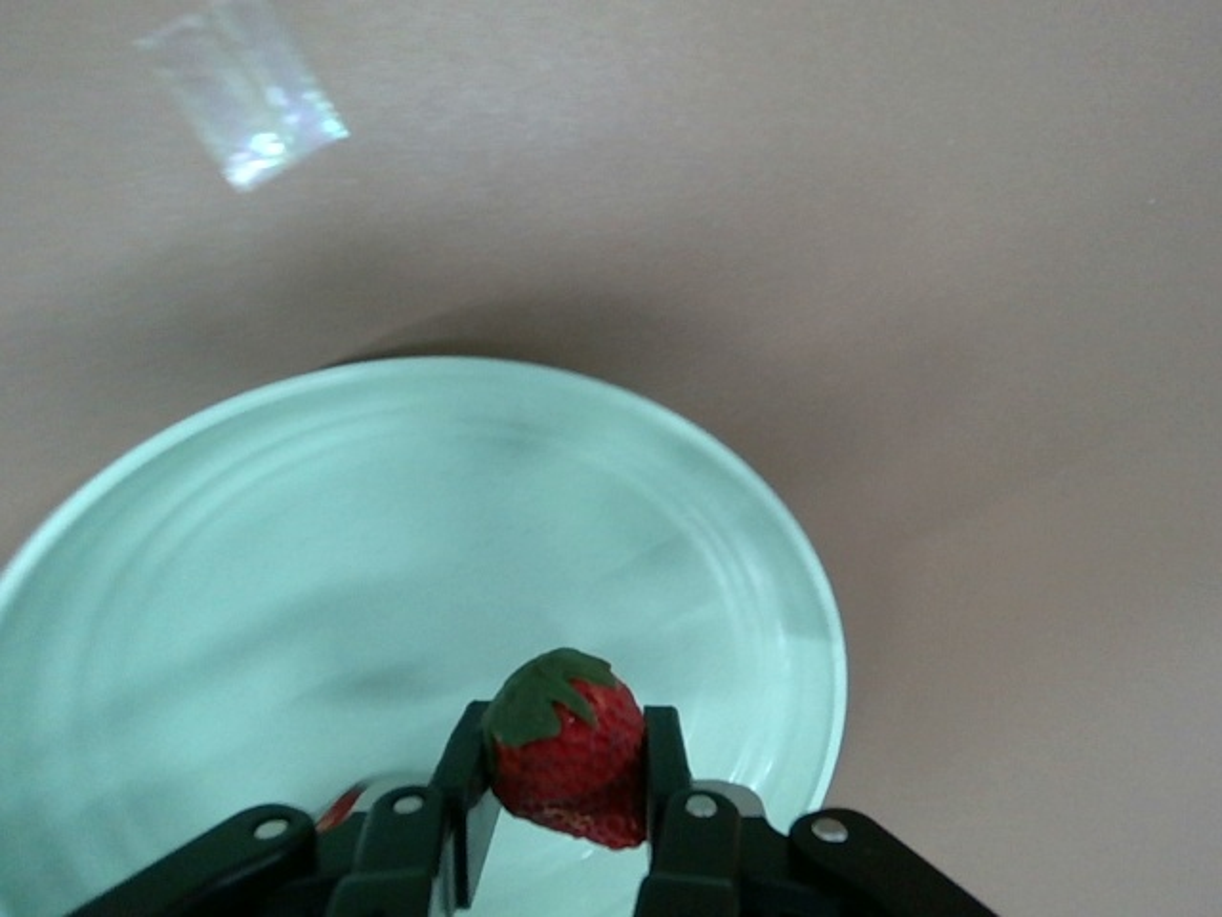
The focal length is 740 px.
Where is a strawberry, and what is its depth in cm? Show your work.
Location: (566, 749)
Edges: (562, 831), (565, 649)
Span in the image = sqrt((565 - 562)^2 + (831 - 649)^2) = 182 px
Actual span: about 3.2 cm
Depth = focal length * actual span / span in the image = 740 * 3.2 / 182 = 13.0 cm
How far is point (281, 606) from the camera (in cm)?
17.3
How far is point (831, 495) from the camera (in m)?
0.204
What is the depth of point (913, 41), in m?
0.171
